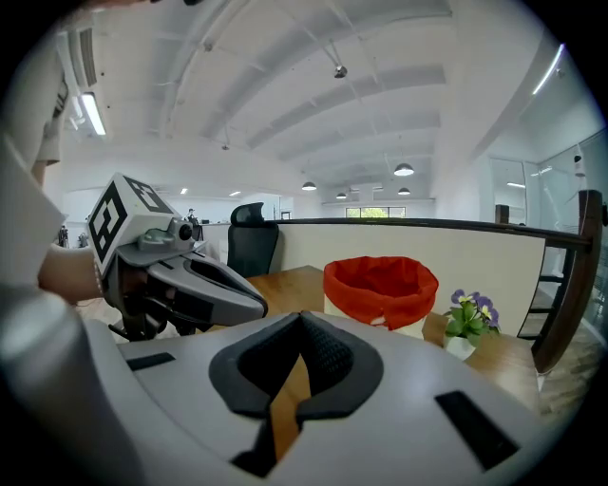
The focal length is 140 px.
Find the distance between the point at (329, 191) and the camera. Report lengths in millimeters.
around 5930 mm

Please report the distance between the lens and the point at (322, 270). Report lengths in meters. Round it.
around 0.81 m

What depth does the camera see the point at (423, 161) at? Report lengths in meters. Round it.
around 3.66 m

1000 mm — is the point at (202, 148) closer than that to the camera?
no

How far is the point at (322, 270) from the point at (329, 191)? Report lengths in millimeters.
around 5705 mm

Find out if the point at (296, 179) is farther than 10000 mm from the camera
no

